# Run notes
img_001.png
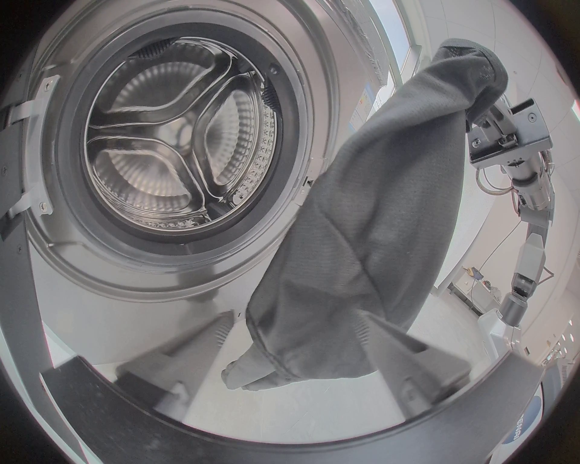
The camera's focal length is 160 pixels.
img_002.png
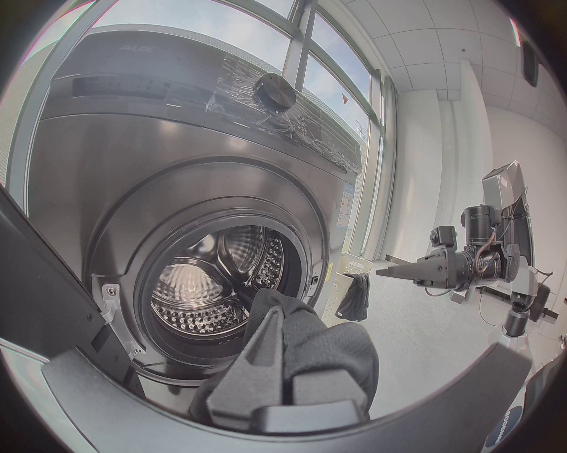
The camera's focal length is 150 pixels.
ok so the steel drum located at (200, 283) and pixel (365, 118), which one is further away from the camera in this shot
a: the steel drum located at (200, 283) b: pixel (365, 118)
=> b
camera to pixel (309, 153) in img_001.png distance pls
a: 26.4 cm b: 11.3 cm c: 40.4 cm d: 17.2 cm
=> a
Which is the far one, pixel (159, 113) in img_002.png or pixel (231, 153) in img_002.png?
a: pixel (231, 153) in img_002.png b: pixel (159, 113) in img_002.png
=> a
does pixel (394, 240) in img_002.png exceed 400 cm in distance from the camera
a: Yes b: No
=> b
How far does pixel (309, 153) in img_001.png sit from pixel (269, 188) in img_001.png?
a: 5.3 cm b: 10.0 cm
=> b
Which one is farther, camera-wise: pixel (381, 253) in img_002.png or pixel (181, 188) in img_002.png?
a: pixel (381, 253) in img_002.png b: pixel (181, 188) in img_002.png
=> a
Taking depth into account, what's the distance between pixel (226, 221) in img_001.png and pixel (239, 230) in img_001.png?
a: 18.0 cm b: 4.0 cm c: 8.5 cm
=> b
